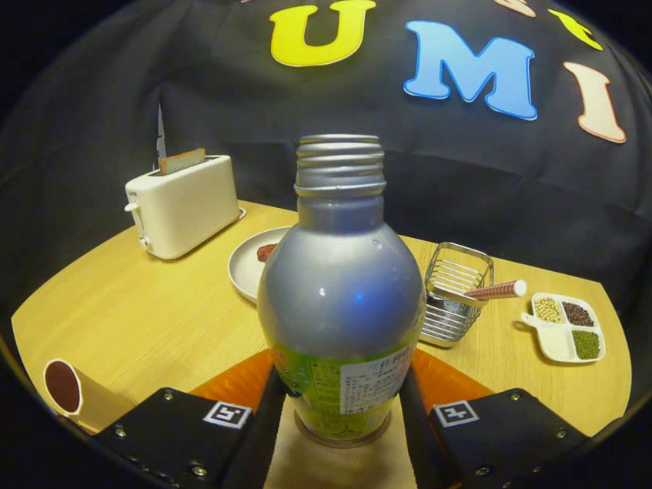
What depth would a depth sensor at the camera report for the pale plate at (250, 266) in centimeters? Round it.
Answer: 39 centimetres
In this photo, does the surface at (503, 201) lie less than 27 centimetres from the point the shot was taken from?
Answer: no
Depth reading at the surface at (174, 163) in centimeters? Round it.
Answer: 41 centimetres
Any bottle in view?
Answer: yes
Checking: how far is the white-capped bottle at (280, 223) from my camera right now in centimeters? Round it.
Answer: no white-capped bottle visible
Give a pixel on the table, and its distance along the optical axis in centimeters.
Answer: (155, 323), 29 centimetres
